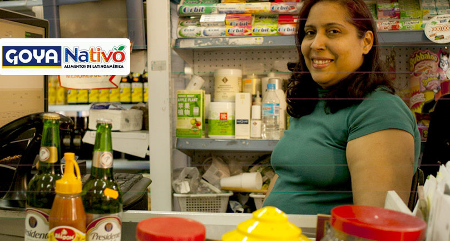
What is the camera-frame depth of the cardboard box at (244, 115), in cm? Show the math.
Edge pixels: (243, 92), (242, 139)
Actual size parallel to the image plane: about 24.1 cm
Apparent size = sqrt((243 - 242)^2 + (139 - 92)^2) = 47 px
Focal length: about 340 px
Depth = focal length * actual size / apparent size = 340 * 24.1 / 47 = 174.3 cm
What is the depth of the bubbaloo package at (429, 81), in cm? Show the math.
Edge pixels: (421, 50), (421, 113)
Actual size parallel to the image plane: about 30.3 cm
Apparent size = 113 - 50 = 63 px
Depth = focal length * actual size / apparent size = 340 * 30.3 / 63 = 163.5 cm
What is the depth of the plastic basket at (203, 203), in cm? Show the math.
Edge pixels: (173, 203), (228, 202)
Actual size parallel to the image plane: about 29.7 cm
Apparent size = sqrt((228 - 173)^2 + (203 - 202)^2) = 55 px
Depth = focal length * actual size / apparent size = 340 * 29.7 / 55 = 183.6 cm
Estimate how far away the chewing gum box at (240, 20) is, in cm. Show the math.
Edge pixels: (225, 20), (251, 19)
Actual size parallel to the image plane: about 13.6 cm
Apparent size = sqrt((251 - 225)^2 + (20 - 19)^2) = 26 px
Depth = focal length * actual size / apparent size = 340 * 13.6 / 26 = 177.8 cm
